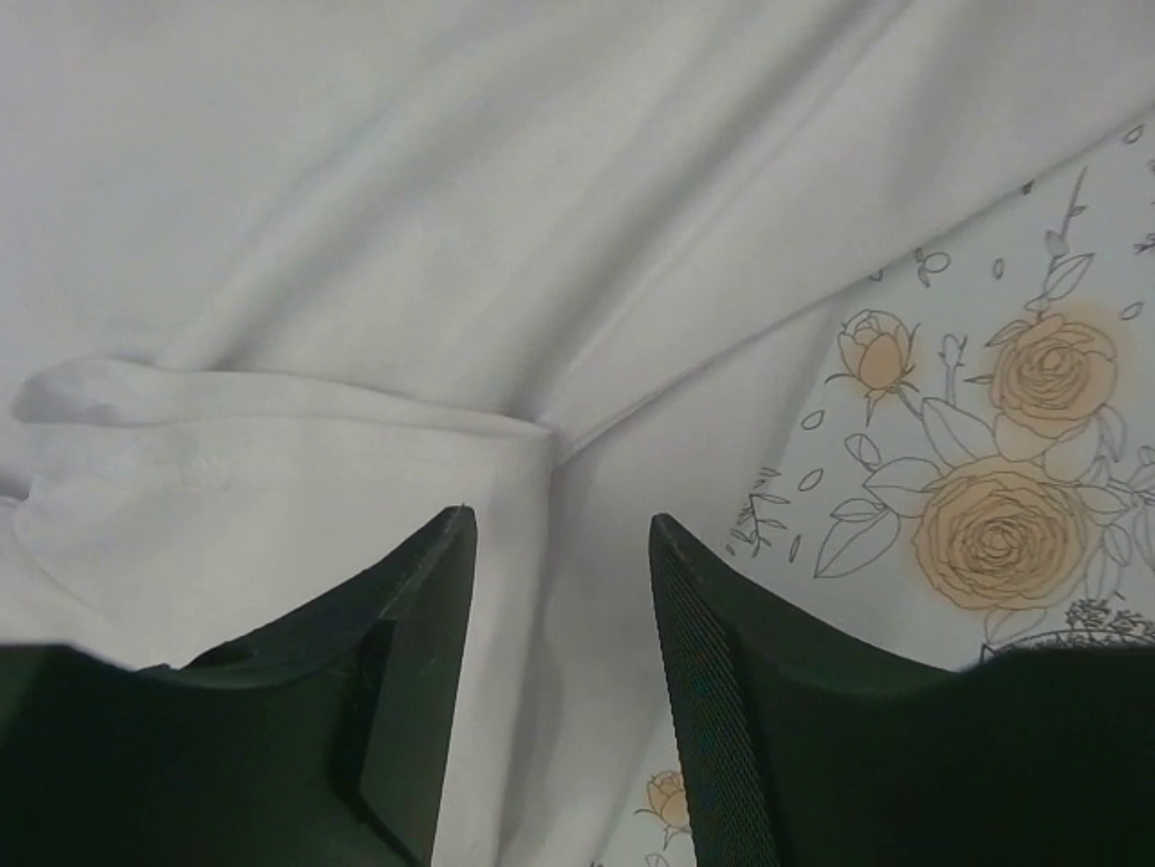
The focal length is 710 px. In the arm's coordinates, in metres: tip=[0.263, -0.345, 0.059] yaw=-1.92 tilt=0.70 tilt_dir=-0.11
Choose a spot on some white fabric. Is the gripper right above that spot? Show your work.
White fabric: pixel (455, 230)
Going straight down, the gripper lands at: (590, 474)
Gap right in the image ≈ -0.036 m
Gap up in the image ≈ 0.064 m
Image right, in the arm's axes = (cos(yaw), sin(yaw)) = (cos(-1.92), sin(-1.92)) = (-0.342, -0.940)
Image up, in the arm's axes = (-sin(yaw), cos(yaw)) = (0.940, -0.342)
Move = gap right × image right + gap up × image up = -0.036 × (-0.342, -0.940) + 0.064 × (0.940, -0.342) = (0.072, 0.012) m
New position = tip + move = (0.263, -0.345) + (0.072, 0.012) = (0.335, -0.333) m
Length of the move = √(0.072² + 0.012²) = 0.073 m
Lined up (within 0.02 m)? 0.073 ≥ 0.02, so no
